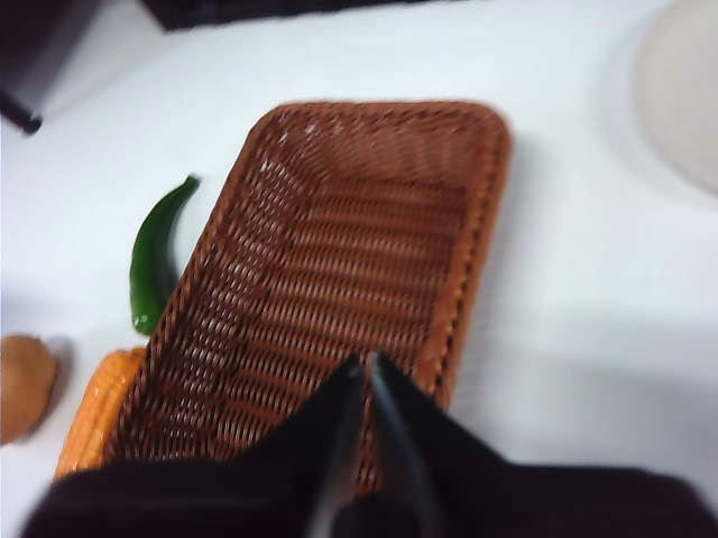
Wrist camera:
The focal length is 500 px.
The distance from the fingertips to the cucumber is 34.3 cm.
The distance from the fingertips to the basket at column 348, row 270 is 23.8 cm.
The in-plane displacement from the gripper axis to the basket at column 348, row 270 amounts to 1.4 cm left and 6.0 cm down.
